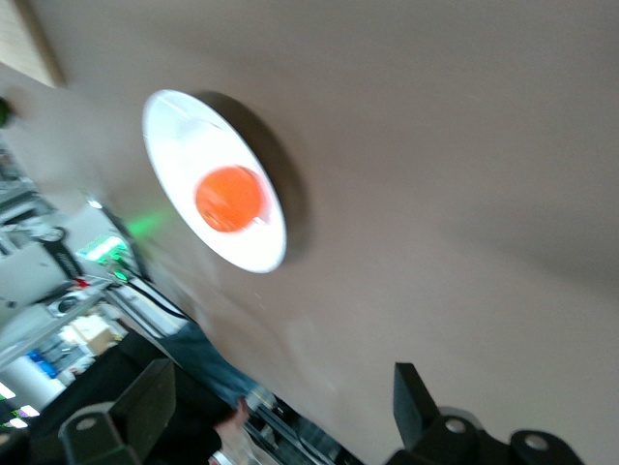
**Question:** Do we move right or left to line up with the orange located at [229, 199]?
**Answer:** left

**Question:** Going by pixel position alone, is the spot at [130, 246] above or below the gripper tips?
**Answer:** above

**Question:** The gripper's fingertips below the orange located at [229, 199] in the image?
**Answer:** yes

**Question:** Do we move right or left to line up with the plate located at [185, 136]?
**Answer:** left

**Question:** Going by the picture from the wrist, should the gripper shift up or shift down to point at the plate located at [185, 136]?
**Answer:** up

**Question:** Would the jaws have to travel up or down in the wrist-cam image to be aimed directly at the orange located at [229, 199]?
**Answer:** up

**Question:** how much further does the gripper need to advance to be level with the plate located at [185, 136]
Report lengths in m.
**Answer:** 0.280 m

